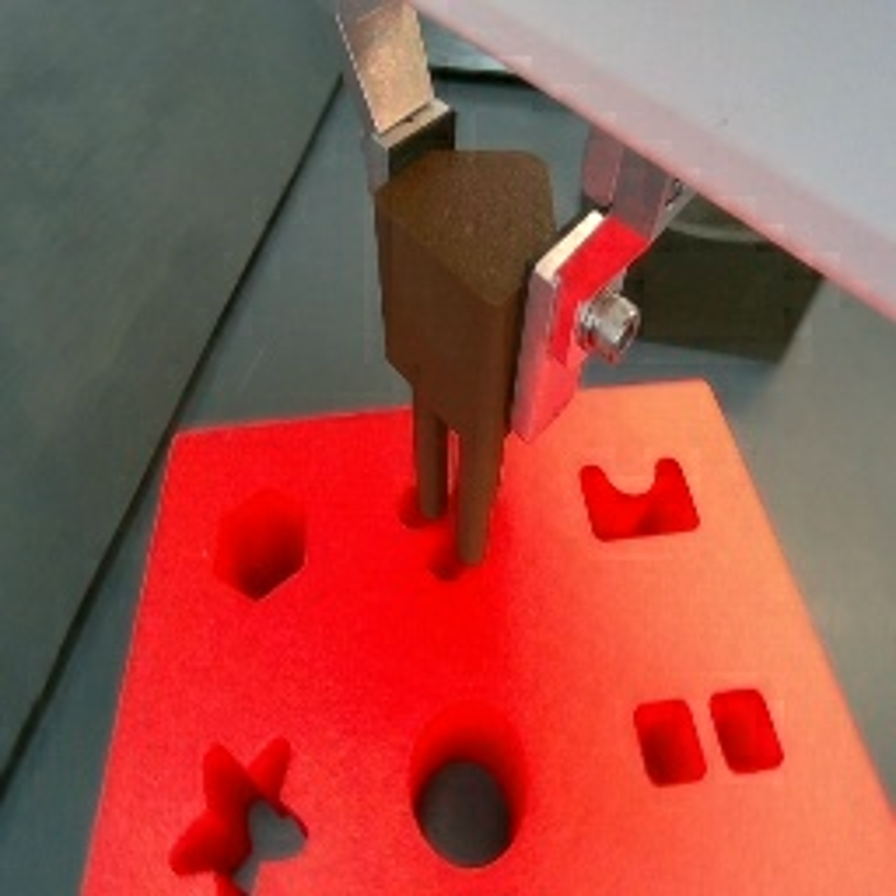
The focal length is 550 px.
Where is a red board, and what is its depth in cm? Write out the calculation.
Pixel: (652, 691)
Endpoints: (134, 640), (813, 640)
Apparent size = 813 - 134 = 679 px
Real size ~ 22.8 cm
Depth = focal length * real size / apparent size = 550 * 22.8 / 679 = 18.5 cm
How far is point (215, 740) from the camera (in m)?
0.17
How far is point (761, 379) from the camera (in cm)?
30.9
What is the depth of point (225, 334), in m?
0.33
